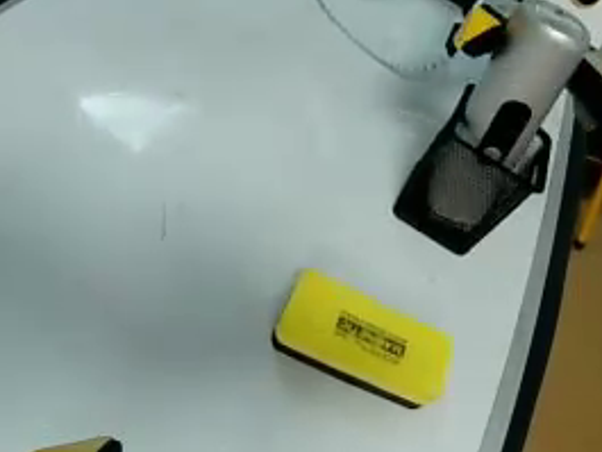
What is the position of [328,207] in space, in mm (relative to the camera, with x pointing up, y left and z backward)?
(14, -20, -360)

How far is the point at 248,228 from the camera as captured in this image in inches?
13.07

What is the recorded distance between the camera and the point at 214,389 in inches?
10.50

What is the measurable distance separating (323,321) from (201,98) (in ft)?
0.71

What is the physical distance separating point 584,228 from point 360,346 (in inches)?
66.58

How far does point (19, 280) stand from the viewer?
0.874ft

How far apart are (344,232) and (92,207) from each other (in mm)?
182

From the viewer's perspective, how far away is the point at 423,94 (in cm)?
47.4

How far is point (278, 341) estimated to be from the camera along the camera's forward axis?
273mm

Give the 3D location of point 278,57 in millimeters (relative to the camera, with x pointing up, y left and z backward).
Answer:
(160, 26, -440)

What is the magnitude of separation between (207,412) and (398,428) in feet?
0.39

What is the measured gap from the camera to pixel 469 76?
522mm

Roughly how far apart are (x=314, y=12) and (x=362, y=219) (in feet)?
0.90

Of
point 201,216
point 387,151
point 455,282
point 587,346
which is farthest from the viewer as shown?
point 587,346

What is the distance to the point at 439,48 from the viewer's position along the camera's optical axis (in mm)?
536

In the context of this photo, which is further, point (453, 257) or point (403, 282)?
point (453, 257)

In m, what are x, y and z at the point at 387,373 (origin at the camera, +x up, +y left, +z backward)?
(-0.088, -0.049, -0.271)

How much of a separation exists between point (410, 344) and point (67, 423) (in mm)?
213

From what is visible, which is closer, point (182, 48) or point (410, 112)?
point (182, 48)

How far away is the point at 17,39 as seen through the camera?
36.8 centimetres

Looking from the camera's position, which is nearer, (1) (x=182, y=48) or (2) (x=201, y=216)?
(2) (x=201, y=216)

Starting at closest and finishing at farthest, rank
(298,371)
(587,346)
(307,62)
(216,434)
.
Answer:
1. (216,434)
2. (298,371)
3. (307,62)
4. (587,346)

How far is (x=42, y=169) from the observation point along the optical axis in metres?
0.31
